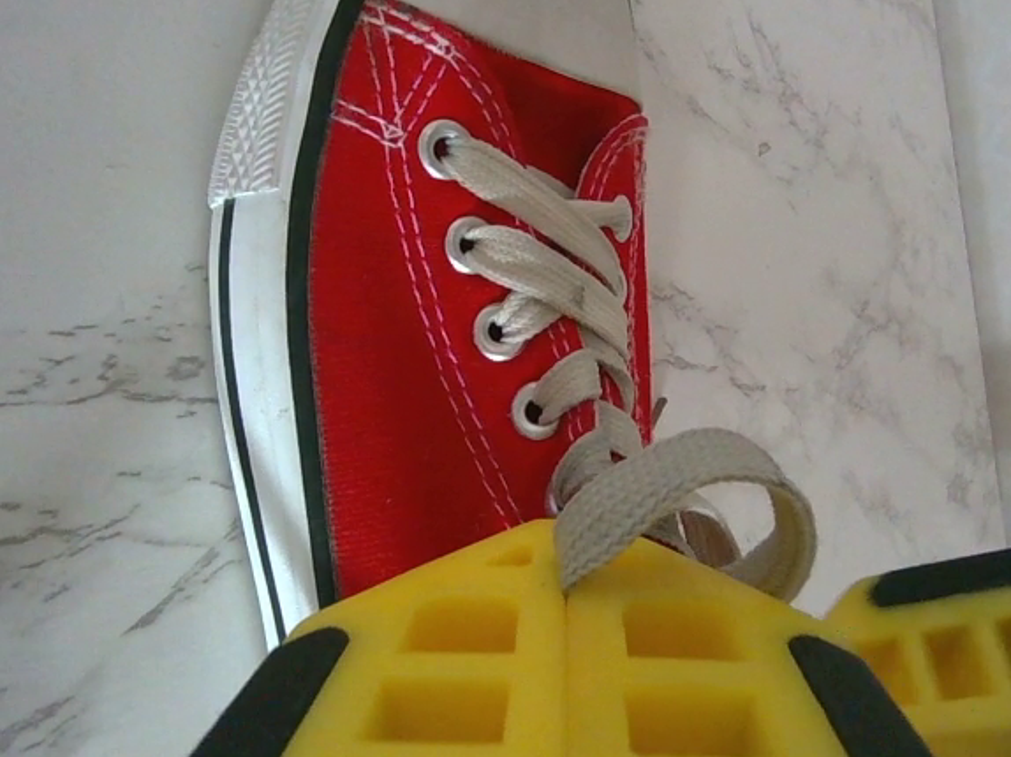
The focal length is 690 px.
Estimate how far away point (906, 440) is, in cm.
41.5
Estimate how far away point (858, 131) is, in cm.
41.0
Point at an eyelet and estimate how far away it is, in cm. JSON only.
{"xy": [444, 129], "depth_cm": 11.5}
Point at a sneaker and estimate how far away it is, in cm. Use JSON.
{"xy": [428, 242], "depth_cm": 11.6}
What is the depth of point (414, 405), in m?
0.112
